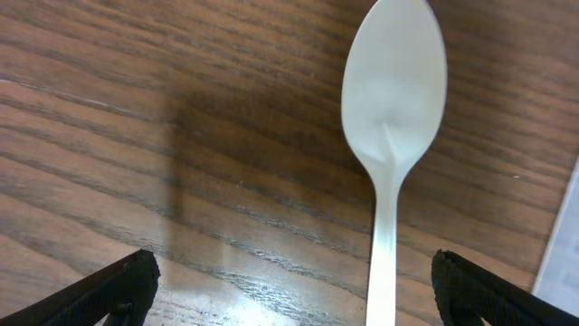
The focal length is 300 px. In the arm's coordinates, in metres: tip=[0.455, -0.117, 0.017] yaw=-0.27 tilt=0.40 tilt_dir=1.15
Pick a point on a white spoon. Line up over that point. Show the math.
White spoon: at (394, 75)
Going straight down, the gripper lands at: (285, 242)
Offset right in the picture ≈ 0.037 m
Offset up in the picture ≈ 0.065 m
Picture right, in the arm's axes = (cos(yaw), sin(yaw)) = (cos(-0.27), sin(-0.27)) = (0.964, -0.267)
Picture up, in the arm's axes = (-sin(yaw), cos(yaw)) = (0.267, 0.964)
Move = offset right * picture right + offset up * picture up = 0.037 * (0.964, -0.267) + 0.065 * (0.267, 0.964) = (0.053, 0.053) m
Goal = tip + move = (0.455, -0.117) + (0.053, 0.053) = (0.508, -0.064) m
Distance to move = sqrt(0.053^2 + 0.053^2) = 0.075 m
Already lined up (within 0.02 m)? 0.075 >= 0.02, so no
